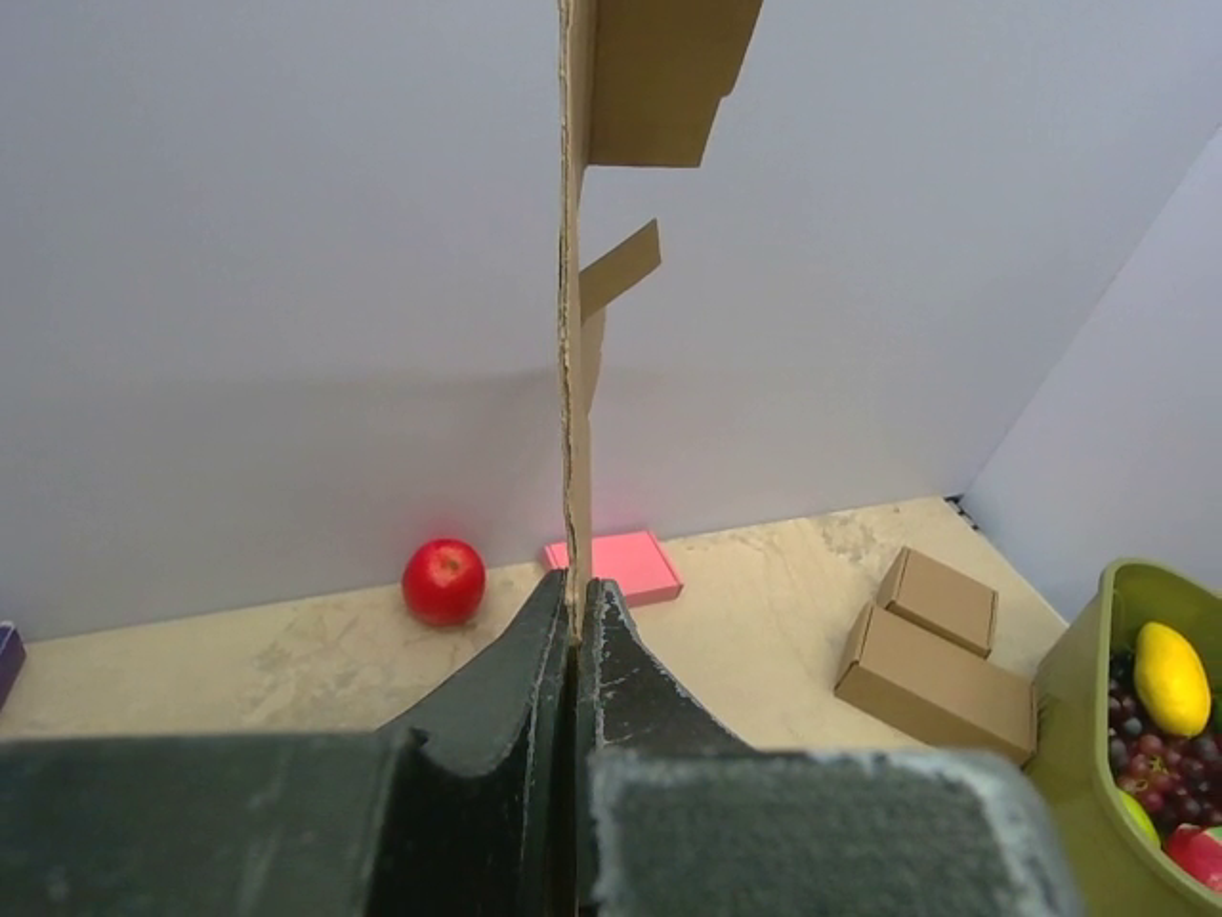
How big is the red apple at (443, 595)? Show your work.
Physical span ≈ 8.0 cm
Opposite edges: (443, 539), (443, 627)
Span in pixels = 627 - 539 = 88 px
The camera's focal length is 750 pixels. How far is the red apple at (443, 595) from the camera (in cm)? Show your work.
Distance from the camera = focal length × physical span / span in pixels = 750 × 8.0 / 88 = 68.2 cm
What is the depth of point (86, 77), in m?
0.385
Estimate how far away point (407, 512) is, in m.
0.676
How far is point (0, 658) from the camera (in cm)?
54.6
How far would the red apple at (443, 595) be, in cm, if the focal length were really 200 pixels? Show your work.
Distance from the camera = focal length × physical span / span in pixels = 200 × 8.0 / 88 = 18.2 cm
